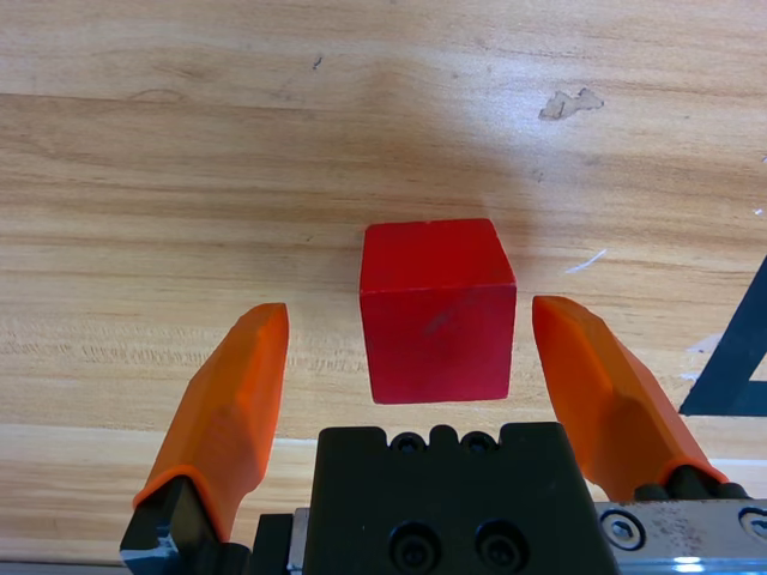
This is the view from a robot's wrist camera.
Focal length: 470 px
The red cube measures 4 cm across.
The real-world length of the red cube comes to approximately 6 cm.
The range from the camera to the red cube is 12 cm.
